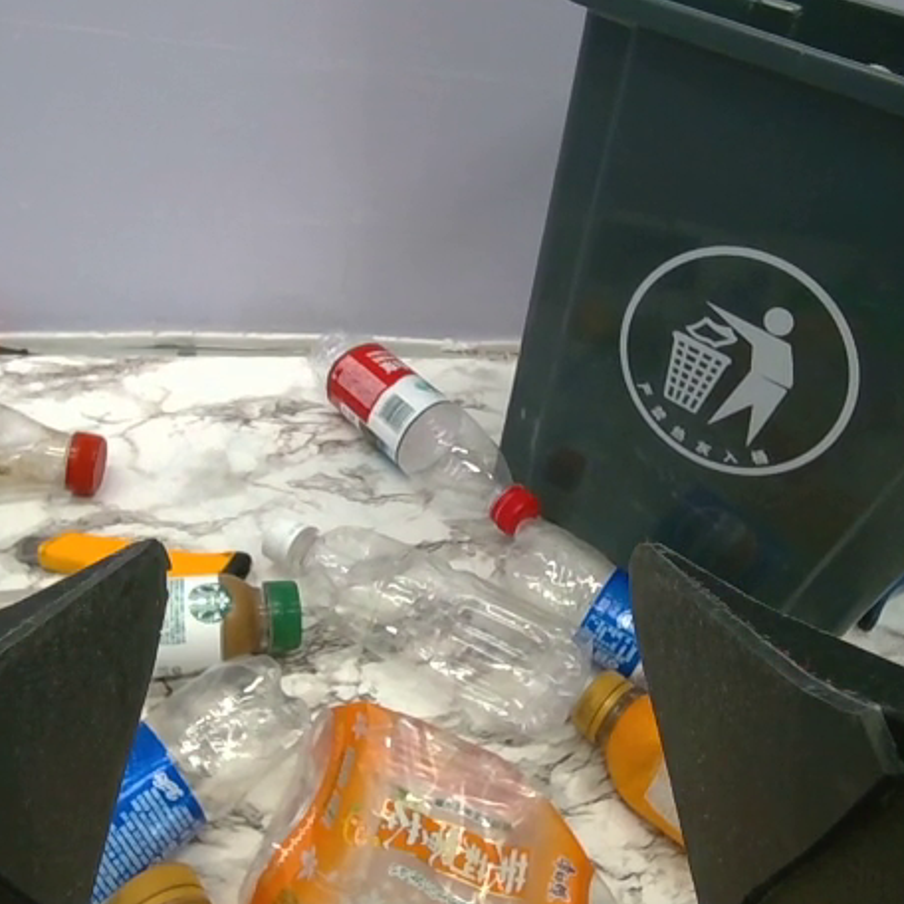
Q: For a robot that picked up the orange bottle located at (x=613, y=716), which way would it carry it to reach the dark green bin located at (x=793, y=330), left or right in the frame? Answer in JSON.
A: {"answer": "right"}
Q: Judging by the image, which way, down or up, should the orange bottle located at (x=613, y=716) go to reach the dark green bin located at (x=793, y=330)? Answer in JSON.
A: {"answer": "up"}
